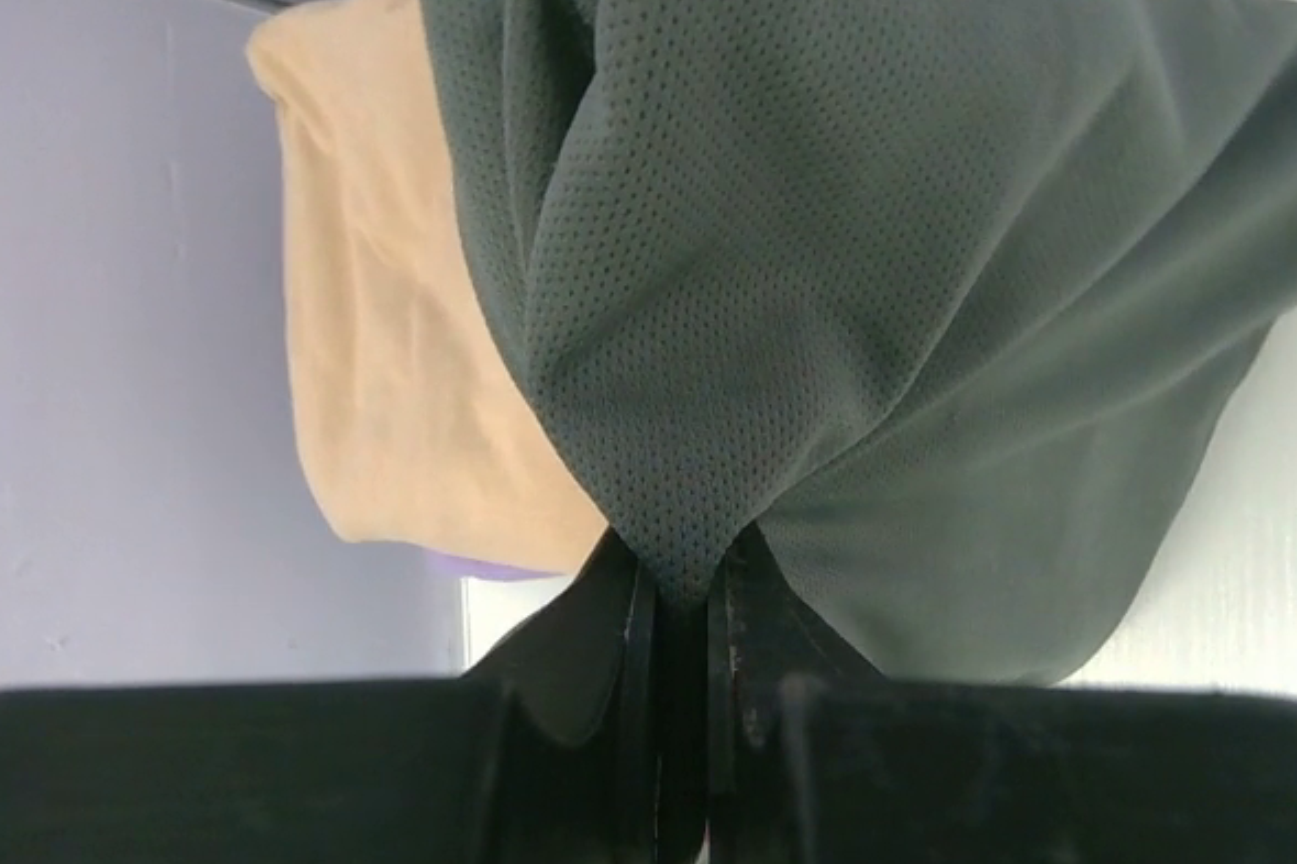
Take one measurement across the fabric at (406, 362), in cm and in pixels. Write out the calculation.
True span ≈ 22.7 cm
Opposite edges: (283, 12), (476, 560)
Span in pixels = √((476 - 283)² + (560 - 12)²) = 581 px
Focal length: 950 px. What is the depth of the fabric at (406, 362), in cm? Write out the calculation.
Distance from the camera = focal length × true span / span in pixels = 950 × 22.7 / 581 = 37.1 cm
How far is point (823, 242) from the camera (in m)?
0.122
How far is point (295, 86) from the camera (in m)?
0.376
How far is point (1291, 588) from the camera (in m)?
0.272
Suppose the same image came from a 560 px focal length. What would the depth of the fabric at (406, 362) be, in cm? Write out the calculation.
Distance from the camera = focal length × true span / span in pixels = 560 × 22.7 / 581 = 21.9 cm
